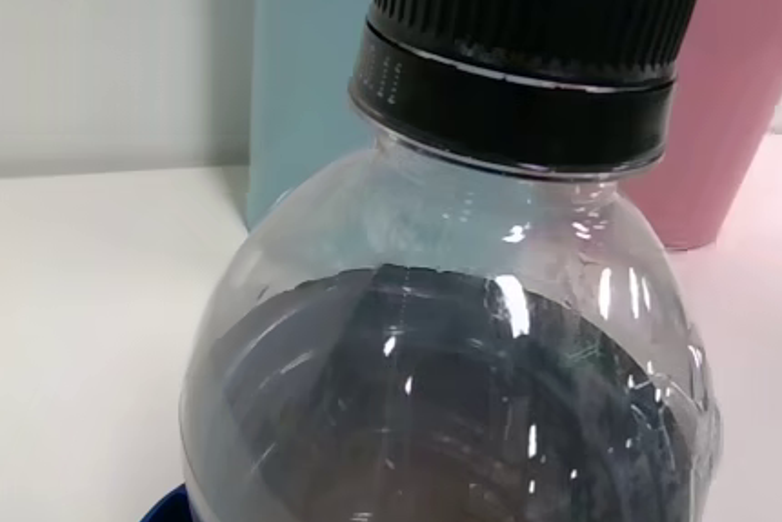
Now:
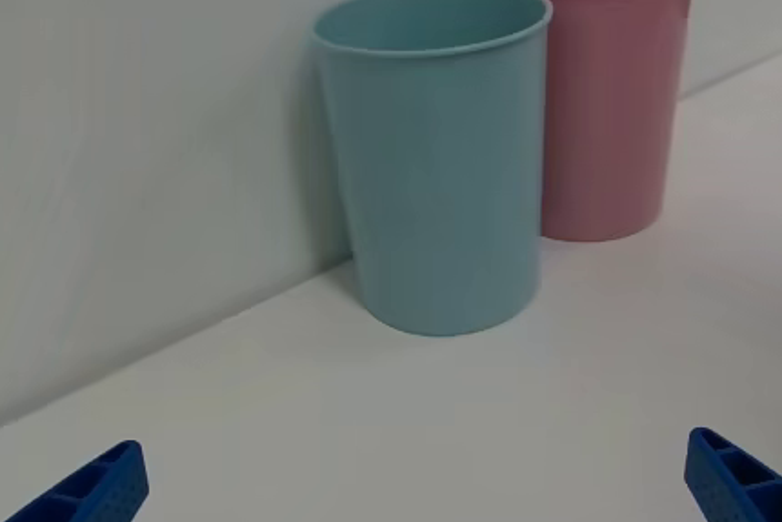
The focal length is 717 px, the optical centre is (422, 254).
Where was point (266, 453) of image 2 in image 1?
out of view
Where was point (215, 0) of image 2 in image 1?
out of view
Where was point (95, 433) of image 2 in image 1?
out of view
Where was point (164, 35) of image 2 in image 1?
out of view
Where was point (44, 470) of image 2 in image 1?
out of view
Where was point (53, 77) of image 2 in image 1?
out of view
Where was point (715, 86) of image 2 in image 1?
out of view
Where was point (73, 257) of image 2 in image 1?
out of view
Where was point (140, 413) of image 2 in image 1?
out of view
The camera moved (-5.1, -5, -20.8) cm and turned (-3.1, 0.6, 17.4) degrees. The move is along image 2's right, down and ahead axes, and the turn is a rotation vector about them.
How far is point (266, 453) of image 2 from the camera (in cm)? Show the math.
Match in image 1: out of view, so can't triangulate
Depth ≈ 46.5 cm
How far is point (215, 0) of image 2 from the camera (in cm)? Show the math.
Match in image 1: out of view, so can't triangulate
Depth ≈ 48.3 cm
